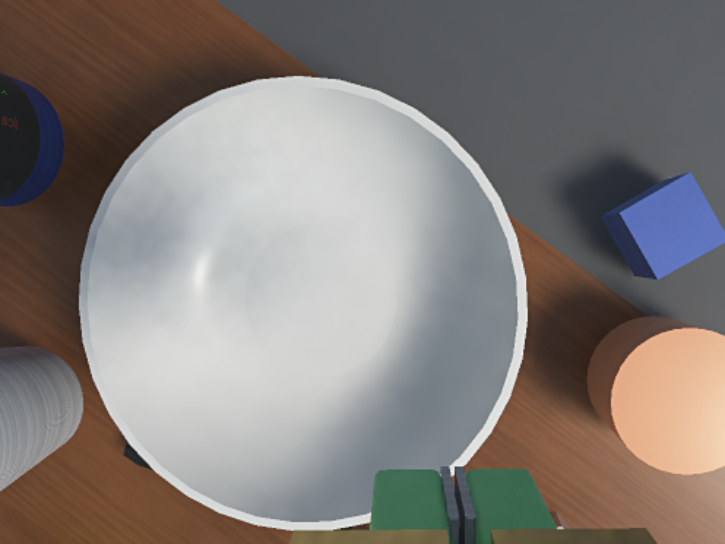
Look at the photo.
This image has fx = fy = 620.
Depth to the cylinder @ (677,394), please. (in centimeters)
I'd say 19.5 centimeters.
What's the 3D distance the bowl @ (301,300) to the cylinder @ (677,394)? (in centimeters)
Looks like 13.7 centimeters.
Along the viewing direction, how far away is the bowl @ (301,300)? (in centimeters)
It's about 24.2 centimeters away.
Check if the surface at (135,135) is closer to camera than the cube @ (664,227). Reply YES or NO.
NO.
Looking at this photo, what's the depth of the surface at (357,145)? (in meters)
It's about 0.221 meters away.
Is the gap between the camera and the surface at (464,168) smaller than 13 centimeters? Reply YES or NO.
NO.
